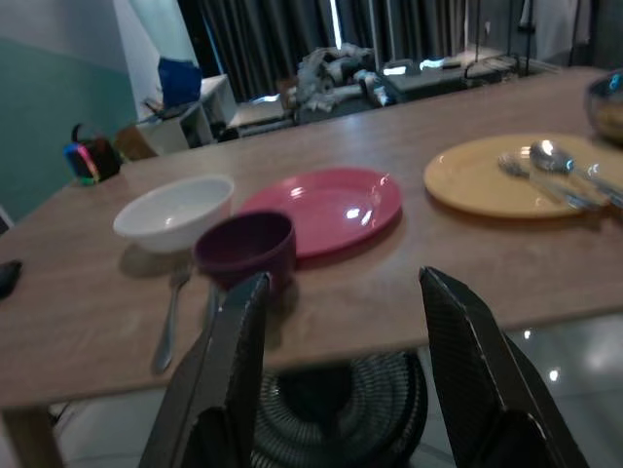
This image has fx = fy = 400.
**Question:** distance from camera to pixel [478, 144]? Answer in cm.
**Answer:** 53.3 cm

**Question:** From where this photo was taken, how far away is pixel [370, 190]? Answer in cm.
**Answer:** 49.0 cm

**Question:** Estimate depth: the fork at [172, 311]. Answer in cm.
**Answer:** 38.2 cm

